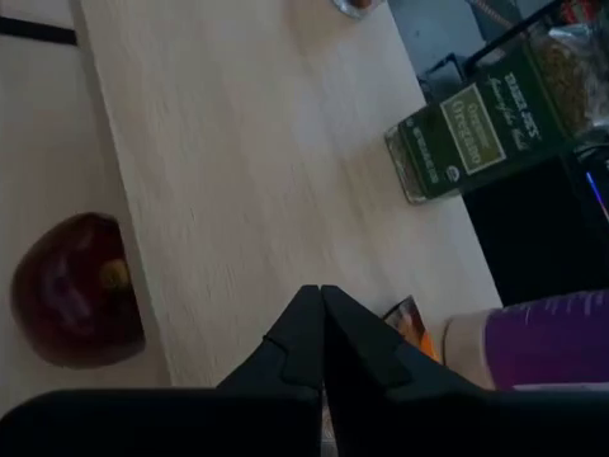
<question>At what distance from the camera does the dark red fruit at (78, 291) appear? Roughly is fine.</question>
<answer>Approximately 6 inches.</answer>
<question>depth check: the surface at (355, 19) vs the surface at (20, 298), which is farther</question>
<answer>My answer is the surface at (355, 19).</answer>
<question>Out of the surface at (514, 239) and the surface at (154, 178), which one is the farther away?</question>
<answer>I think the surface at (514, 239).</answer>
<question>Not the pixel distance, the real one: how far is the dark red fruit at (78, 291) from the surface at (355, 19)? Roughly is fine.</question>
<answer>I get 8 inches.</answer>
<question>Who's closer to the camera, the surface at (522, 218) or the surface at (42, 231)?</question>
<answer>The surface at (42, 231) is nearer.</answer>
<question>So how far away from us is the surface at (61, 376) in this picture? Roughly is fine.</question>
<answer>Close to 8 inches.</answer>
<question>how far the surface at (514, 239) from the surface at (522, 218)
Roughly is fine.</question>
<answer>4 inches</answer>
<question>what's the real distance the surface at (42, 231) to the surface at (61, 376)
Roughly is fine.</question>
<answer>I'd say 3 inches.</answer>
